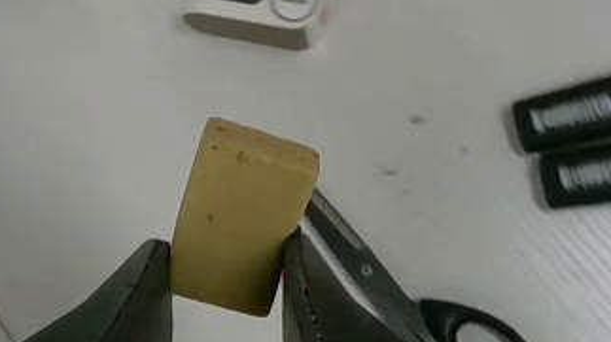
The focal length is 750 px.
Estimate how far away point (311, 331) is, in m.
0.09
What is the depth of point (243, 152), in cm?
13.9
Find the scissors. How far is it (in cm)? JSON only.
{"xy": [430, 325], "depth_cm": 30.7}
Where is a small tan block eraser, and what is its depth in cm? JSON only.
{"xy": [254, 178], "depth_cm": 13.9}
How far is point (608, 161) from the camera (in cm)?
30.4
